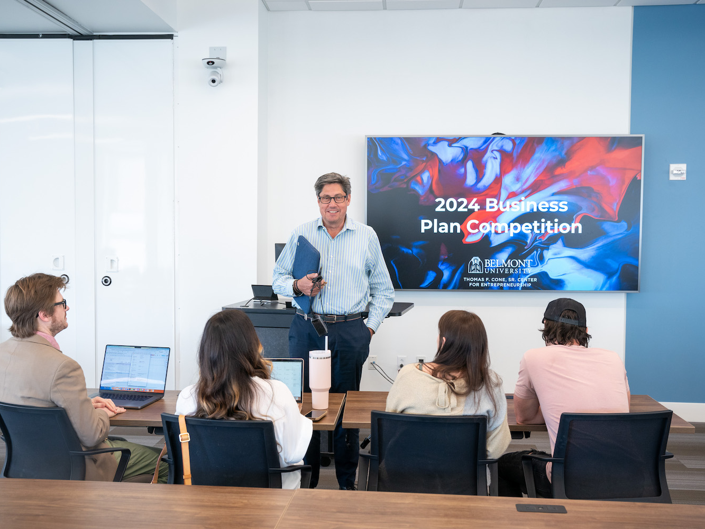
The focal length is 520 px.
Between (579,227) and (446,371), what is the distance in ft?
9.15

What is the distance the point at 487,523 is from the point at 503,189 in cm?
330

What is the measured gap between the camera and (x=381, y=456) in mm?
1761

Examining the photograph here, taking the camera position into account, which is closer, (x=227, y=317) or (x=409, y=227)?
(x=227, y=317)

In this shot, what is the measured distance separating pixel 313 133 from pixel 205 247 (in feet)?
4.23

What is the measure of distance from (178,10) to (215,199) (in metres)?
1.49

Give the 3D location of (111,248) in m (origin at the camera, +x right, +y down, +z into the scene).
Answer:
(-1.94, -0.13, 4.19)

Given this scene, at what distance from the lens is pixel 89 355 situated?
422 cm

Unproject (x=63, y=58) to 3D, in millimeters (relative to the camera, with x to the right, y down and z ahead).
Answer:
(-2276, -1616, 4078)

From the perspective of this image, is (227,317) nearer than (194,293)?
Yes

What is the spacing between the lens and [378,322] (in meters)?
2.93

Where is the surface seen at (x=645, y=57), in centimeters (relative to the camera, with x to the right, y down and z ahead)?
(231, -164, 413)

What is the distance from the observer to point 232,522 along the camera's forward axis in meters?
1.17

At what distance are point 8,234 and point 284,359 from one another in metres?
3.22

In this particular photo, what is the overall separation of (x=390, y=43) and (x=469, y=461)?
3.52 m

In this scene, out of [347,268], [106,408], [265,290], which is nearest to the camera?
[106,408]

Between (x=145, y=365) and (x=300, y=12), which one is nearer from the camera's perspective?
(x=145, y=365)

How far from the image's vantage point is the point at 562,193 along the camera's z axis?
4.08 meters

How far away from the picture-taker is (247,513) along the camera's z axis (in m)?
1.22

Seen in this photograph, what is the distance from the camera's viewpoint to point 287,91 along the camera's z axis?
4.32 meters

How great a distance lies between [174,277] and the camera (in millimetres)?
4160

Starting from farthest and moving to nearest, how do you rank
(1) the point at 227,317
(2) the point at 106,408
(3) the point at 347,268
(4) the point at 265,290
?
(4) the point at 265,290, (3) the point at 347,268, (2) the point at 106,408, (1) the point at 227,317

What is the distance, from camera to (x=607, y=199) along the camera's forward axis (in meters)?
4.07
